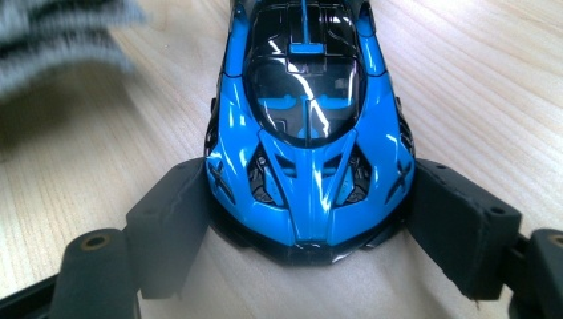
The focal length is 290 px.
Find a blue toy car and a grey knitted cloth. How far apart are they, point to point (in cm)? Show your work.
Blue toy car: at (310, 145), depth ~ 8.3 cm
Grey knitted cloth: at (53, 29), depth ~ 9.0 cm
Gap in the image plane ~ 8.8 cm
Depth gap = 9.0 - 8.3 = 0.7 cm
Total distance = sqrt(gap in the image plane**2 + depth gap**2) = sqrt(8.8**2 + 0.7**2) = 8.8 cm
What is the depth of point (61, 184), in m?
0.113
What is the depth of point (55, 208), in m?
0.108
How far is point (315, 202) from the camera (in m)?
0.074
